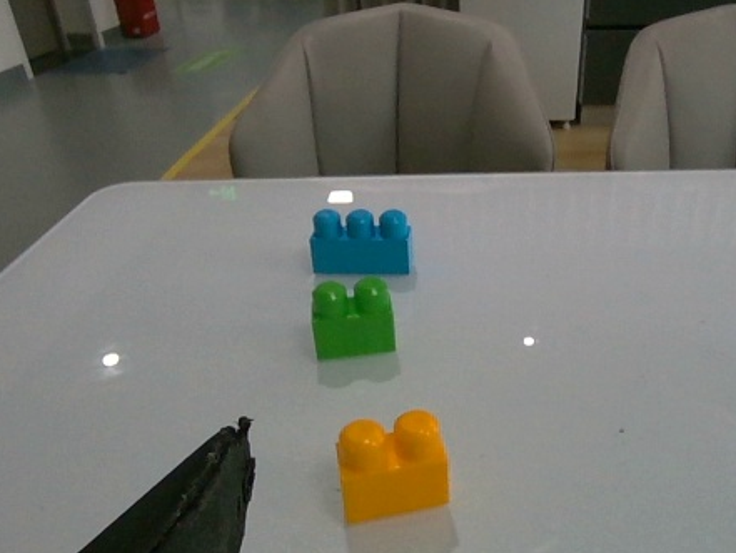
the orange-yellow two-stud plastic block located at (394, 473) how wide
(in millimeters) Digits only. 61
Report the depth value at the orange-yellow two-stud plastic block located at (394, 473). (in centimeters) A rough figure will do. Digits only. 38
